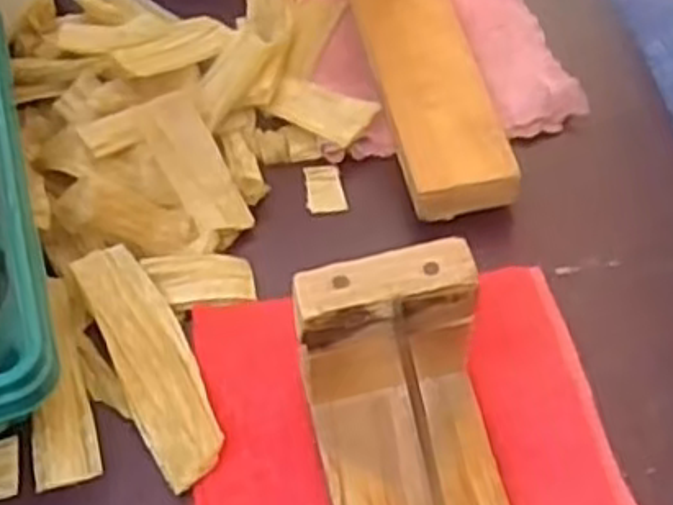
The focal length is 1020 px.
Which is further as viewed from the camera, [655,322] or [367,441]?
[655,322]

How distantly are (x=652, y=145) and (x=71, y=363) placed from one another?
0.899 ft

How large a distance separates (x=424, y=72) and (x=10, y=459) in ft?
0.80

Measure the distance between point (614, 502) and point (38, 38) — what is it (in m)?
0.35

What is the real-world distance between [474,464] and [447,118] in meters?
0.16

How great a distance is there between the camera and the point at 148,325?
409mm

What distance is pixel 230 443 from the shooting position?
15.13 inches

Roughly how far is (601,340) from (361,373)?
0.11 m

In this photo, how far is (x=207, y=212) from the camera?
44.1 centimetres

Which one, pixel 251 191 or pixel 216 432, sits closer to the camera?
pixel 216 432

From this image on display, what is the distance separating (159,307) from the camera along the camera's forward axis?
16.28 inches

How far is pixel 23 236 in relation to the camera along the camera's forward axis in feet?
1.26

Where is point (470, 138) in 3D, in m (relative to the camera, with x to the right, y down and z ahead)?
(0.059, -0.049, 0.443)

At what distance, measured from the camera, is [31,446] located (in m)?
0.39

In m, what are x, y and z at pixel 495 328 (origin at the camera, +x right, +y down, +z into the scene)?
(0.063, 0.030, 0.403)

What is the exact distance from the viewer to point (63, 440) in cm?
39.1

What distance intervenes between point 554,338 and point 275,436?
11.6 cm

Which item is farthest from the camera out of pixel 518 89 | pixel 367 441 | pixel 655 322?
pixel 518 89

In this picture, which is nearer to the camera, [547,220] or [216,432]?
[216,432]

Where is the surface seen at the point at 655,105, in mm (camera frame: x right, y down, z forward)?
(152, -70, 483)

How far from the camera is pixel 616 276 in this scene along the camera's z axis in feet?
1.40

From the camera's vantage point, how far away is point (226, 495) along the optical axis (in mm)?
371

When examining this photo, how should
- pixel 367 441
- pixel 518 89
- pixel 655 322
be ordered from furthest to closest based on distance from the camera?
pixel 518 89 > pixel 655 322 > pixel 367 441
